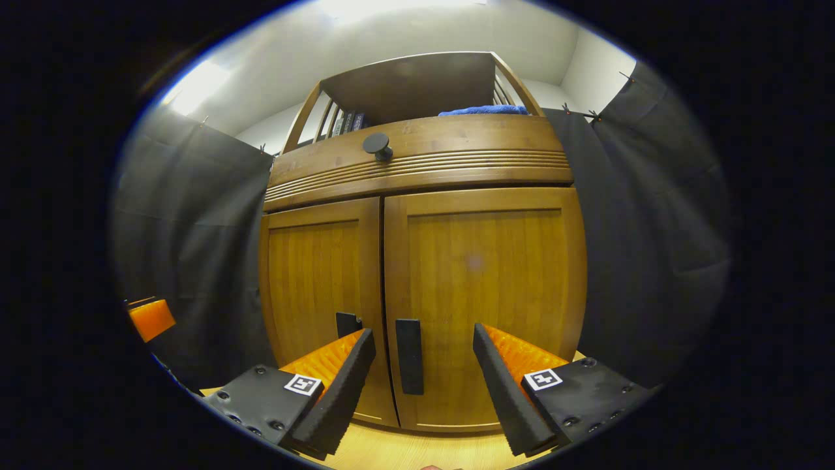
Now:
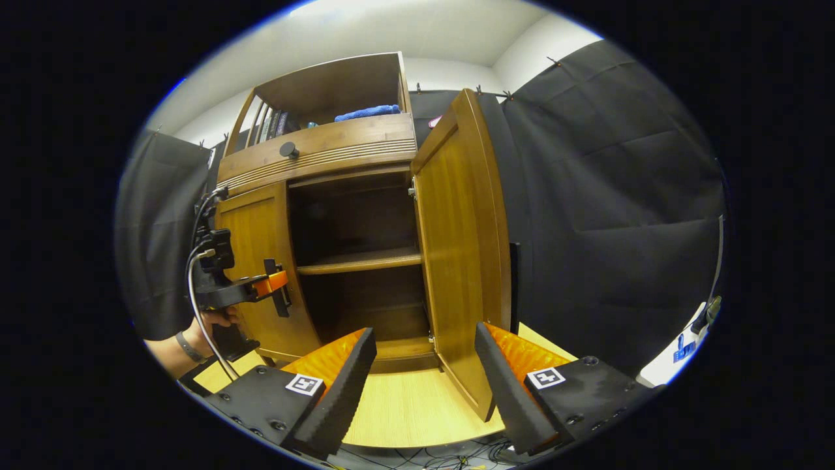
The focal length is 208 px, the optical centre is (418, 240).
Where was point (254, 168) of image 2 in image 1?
[321, 170]
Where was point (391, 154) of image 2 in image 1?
[541, 168]
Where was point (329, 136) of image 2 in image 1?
[437, 133]
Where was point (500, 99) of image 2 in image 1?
[588, 119]
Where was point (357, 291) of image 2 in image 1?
hidden
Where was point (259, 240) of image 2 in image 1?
[316, 278]
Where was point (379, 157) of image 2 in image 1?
[526, 171]
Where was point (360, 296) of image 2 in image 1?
hidden
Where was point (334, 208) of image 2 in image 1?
hidden
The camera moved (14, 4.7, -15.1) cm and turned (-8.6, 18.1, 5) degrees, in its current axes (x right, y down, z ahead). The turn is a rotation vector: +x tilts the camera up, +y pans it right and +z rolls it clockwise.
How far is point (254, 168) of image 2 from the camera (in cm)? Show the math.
Same point in image 1: (321, 170)
Lens distortion: too large to triangulate
Estimated depth ~ 38.4 cm
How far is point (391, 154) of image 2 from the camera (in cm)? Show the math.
Same point in image 1: (541, 168)
Lens distortion: too large to triangulate
Estimated depth ~ 41.0 cm
